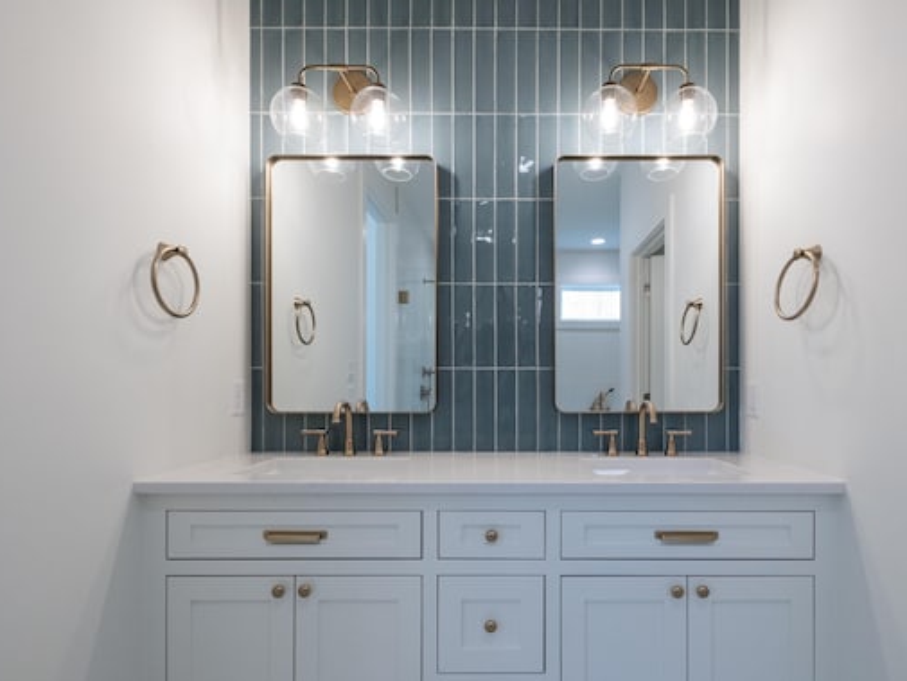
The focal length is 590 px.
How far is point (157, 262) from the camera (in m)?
1.54
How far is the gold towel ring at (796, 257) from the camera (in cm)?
157.0
